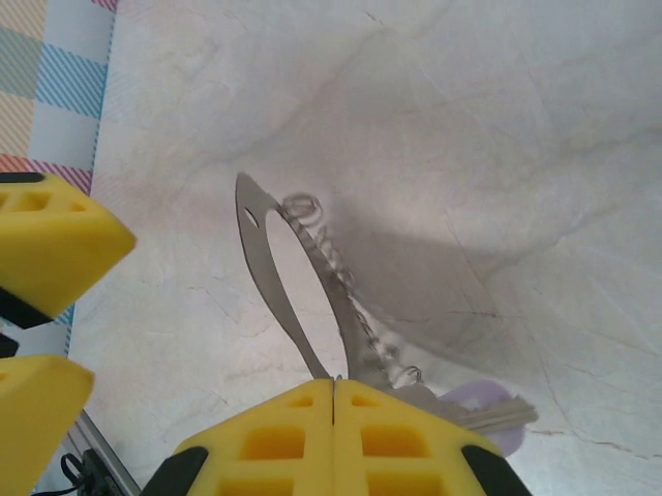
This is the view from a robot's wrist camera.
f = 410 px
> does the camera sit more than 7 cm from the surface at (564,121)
Yes.
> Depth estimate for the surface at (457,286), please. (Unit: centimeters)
20.8 cm from the camera.
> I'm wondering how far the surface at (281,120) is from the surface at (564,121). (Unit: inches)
Just about 7.9 in.
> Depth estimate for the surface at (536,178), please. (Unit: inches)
It's roughly 7.3 in from the lens.
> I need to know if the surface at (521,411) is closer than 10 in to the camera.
Yes.
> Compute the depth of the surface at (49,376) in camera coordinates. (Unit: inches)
Approximately 3.6 in.
